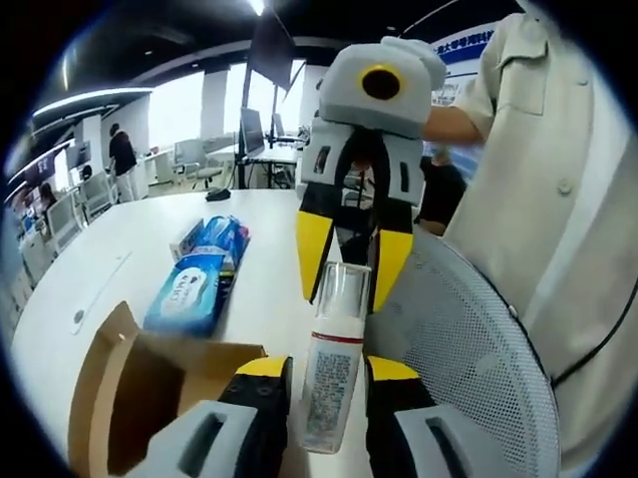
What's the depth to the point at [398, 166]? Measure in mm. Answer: 131 mm
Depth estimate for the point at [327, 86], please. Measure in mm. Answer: 111 mm
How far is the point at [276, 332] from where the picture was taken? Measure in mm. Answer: 280 mm
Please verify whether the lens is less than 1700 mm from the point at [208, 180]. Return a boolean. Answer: False
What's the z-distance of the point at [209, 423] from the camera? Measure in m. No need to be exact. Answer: 0.04 m
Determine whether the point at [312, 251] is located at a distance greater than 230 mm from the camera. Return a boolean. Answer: False
